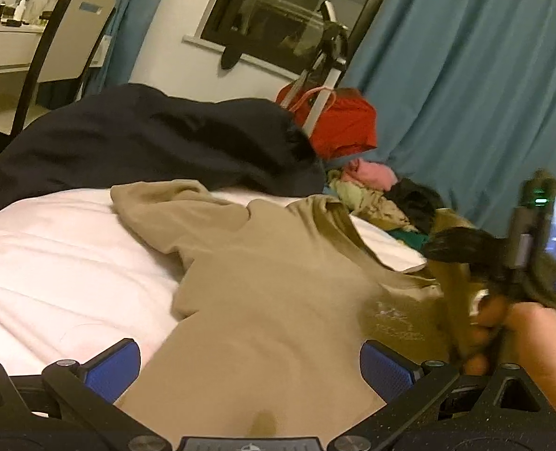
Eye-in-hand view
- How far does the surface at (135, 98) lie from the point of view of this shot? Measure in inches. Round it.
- About 16 inches.
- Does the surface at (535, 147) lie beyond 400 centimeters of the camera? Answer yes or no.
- No.
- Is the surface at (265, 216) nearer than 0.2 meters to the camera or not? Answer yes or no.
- No.
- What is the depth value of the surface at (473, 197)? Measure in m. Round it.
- About 1.61 meters.
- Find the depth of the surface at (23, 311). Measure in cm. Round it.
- About 18 centimeters.
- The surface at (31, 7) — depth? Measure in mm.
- About 1016 millimeters.
